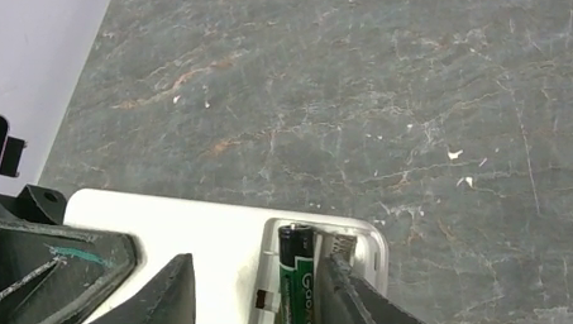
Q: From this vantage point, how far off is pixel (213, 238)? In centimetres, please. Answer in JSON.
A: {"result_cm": 16.9}
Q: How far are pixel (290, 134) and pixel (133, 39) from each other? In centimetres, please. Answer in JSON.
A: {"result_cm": 28.9}
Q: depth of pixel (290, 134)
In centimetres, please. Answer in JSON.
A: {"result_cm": 51.5}
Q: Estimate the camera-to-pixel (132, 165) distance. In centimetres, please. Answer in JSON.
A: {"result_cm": 60.5}
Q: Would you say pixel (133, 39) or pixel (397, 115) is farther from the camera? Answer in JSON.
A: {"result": "pixel (133, 39)"}
